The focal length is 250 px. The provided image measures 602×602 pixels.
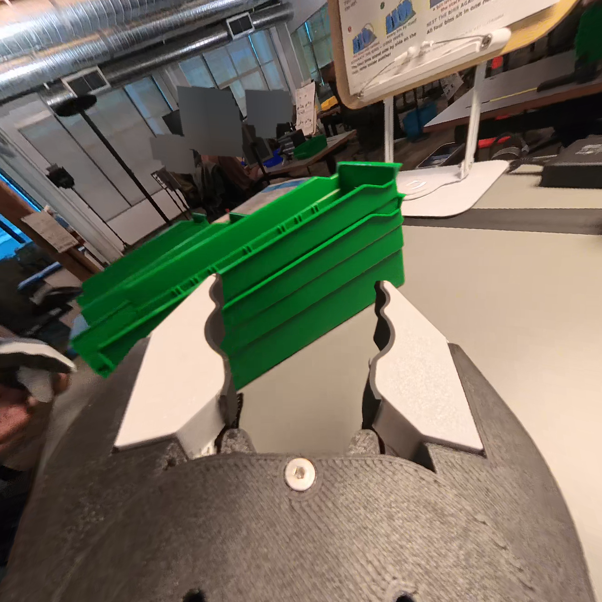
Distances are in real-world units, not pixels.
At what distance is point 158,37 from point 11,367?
6170 mm

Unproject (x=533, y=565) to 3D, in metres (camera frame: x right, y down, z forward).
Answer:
(0.040, 0.045, 0.043)

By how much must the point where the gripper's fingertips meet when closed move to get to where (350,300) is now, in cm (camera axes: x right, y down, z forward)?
(5.3, 1.4, 11.4)

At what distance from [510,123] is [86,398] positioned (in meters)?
1.91

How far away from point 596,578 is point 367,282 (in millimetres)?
216

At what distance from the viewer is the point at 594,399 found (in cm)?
15.2

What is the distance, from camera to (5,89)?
341.4 cm

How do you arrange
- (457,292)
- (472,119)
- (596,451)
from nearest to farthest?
(596,451)
(457,292)
(472,119)

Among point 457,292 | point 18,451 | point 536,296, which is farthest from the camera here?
point 18,451

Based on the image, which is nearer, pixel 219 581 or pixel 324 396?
pixel 219 581

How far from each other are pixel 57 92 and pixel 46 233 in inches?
183.04

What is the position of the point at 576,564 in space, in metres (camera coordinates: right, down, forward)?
(0.048, 0.046, 0.044)

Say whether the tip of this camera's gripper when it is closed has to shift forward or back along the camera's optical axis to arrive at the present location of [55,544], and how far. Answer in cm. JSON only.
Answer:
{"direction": "back", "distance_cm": 10.9}

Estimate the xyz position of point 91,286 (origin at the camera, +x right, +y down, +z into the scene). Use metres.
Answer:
(-0.431, -0.031, 0.520)

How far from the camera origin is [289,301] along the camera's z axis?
0.773 ft

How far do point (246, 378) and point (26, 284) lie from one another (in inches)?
164.92

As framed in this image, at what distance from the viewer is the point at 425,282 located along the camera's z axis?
278 mm

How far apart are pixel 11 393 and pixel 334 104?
533.5 centimetres

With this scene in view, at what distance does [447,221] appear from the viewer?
343mm

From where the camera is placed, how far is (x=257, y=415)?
24.1 centimetres

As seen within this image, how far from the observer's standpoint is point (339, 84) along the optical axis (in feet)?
1.55

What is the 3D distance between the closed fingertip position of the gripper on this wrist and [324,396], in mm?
127

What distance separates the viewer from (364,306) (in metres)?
0.28

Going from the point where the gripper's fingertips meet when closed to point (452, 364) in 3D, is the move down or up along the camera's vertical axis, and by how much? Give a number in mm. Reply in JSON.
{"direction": "down", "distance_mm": 35}

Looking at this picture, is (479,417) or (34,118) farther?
(34,118)

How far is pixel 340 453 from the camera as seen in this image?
18.8 cm

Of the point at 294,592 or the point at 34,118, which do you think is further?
the point at 34,118
